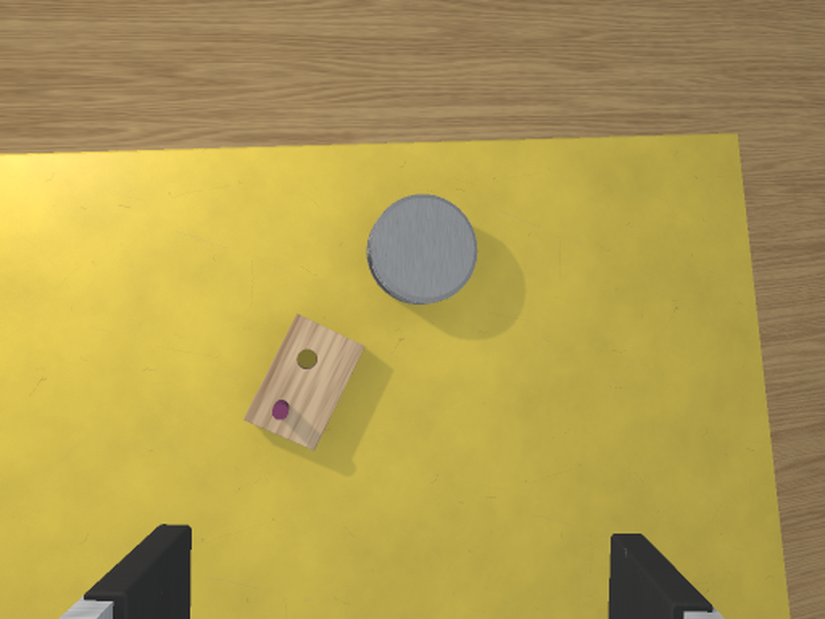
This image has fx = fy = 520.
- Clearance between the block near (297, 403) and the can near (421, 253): 4.6 centimeters
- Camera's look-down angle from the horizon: 78°
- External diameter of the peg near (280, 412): 1.1 centimeters
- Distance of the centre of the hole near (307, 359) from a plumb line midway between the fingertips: 4.0 centimeters
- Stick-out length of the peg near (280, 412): 2.2 centimeters
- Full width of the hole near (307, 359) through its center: 1.5 centimeters
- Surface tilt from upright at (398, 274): 89°
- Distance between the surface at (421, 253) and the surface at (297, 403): 14.7 centimeters
